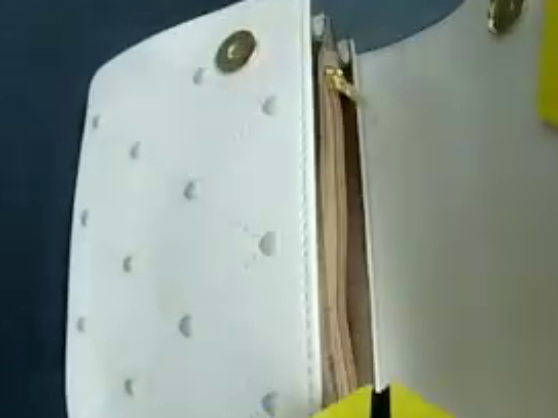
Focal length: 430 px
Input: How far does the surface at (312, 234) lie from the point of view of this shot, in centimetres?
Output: Estimated at 13.2 centimetres.
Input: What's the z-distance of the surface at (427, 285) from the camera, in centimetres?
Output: Roughly 13.7 centimetres.
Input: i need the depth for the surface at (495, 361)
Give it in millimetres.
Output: The camera is 109 millimetres from the surface at (495, 361).
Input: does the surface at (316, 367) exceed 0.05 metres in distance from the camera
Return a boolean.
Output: True
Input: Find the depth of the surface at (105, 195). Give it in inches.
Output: Roughly 7.9 inches.
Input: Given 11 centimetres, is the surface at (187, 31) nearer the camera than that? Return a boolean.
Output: False
